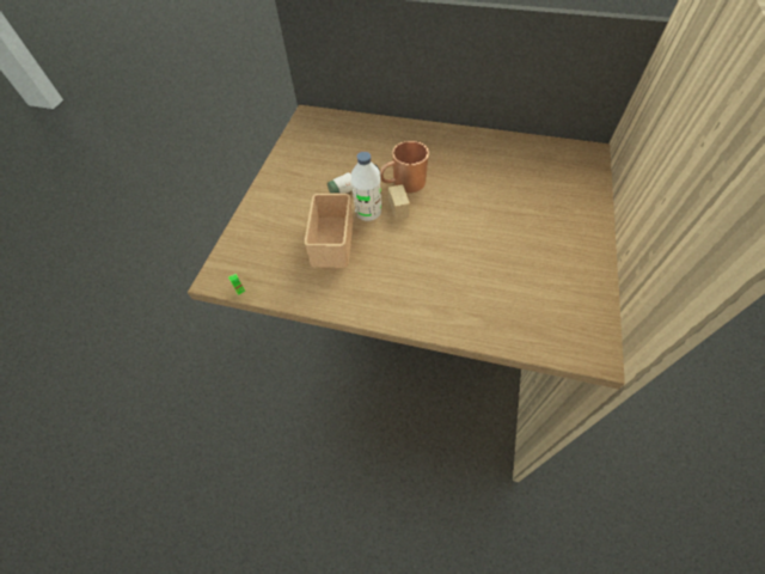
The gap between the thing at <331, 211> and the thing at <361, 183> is 1.3 cm.
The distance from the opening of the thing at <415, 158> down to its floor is 8.5 cm.
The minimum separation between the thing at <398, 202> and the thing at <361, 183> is 2.5 cm.
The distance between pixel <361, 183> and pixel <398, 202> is 10.9 cm.
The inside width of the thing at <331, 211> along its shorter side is 8.0 cm.
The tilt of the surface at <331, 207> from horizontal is 90°.
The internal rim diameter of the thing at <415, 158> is 8.4 cm.
